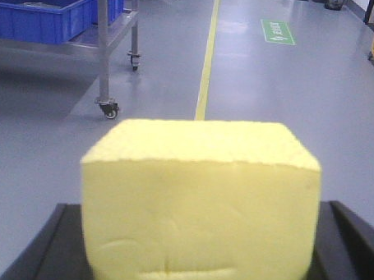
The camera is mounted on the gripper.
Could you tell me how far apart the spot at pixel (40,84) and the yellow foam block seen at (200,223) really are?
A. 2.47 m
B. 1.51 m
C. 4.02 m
A
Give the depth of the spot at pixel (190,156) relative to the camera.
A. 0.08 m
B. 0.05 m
A
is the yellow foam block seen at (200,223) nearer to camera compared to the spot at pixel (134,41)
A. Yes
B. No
A
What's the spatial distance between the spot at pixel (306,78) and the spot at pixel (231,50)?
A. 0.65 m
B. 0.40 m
A
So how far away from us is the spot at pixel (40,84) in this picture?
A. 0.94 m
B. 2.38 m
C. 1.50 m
B
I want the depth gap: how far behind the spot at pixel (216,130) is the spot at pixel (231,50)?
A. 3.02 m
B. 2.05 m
A
